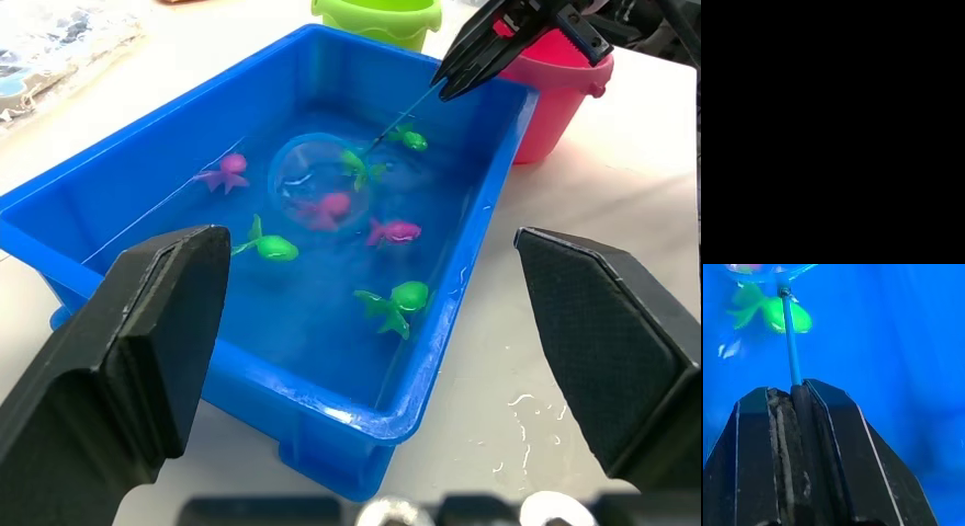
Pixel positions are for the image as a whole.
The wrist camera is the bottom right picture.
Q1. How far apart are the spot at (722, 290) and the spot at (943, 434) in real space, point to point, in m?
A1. Approximately 0.131 m.

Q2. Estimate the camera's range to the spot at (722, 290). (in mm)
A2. It's about 164 mm away.

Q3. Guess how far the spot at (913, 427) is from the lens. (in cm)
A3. It's roughly 21.1 cm from the lens.

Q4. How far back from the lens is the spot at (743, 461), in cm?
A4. Depth: 6.4 cm.

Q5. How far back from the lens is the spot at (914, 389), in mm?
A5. Close to 217 mm.

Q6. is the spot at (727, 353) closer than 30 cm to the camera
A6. Yes

